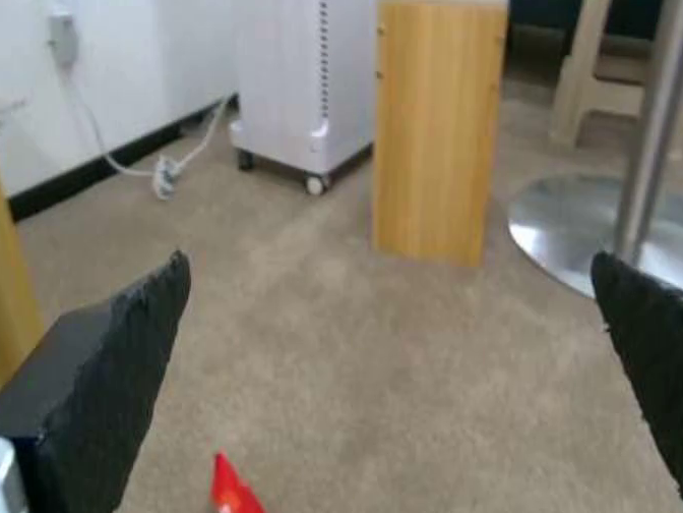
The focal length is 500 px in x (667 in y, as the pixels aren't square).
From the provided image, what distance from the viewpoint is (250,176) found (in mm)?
1477

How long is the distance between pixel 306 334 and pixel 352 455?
24.9 centimetres

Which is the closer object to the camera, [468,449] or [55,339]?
[55,339]

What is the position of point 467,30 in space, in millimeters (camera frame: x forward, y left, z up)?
(912, -231, 312)

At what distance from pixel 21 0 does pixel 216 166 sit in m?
0.57

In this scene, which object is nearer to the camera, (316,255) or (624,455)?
(624,455)

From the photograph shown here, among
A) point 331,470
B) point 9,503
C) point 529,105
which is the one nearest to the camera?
point 9,503

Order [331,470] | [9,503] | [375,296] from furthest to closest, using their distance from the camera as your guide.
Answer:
[375,296] > [331,470] > [9,503]

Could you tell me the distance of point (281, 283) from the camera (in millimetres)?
1047

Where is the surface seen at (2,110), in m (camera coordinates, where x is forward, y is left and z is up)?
(1.261, 0.850, 0.274)

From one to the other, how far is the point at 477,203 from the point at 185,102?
3.792ft

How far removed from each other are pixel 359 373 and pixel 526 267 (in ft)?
1.56

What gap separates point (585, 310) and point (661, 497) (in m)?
0.36

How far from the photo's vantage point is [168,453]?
0.72 meters

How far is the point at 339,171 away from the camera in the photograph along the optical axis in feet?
4.92

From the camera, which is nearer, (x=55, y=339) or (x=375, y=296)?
(x=55, y=339)

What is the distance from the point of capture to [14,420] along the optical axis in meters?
0.07

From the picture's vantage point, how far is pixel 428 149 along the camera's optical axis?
1014 millimetres

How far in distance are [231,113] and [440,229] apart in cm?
114.1

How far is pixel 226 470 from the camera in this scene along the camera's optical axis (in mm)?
651

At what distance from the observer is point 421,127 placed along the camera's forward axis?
1004mm

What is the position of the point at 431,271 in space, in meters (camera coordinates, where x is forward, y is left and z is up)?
(1.083, -0.197, -0.025)

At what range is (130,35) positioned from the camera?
5.007ft
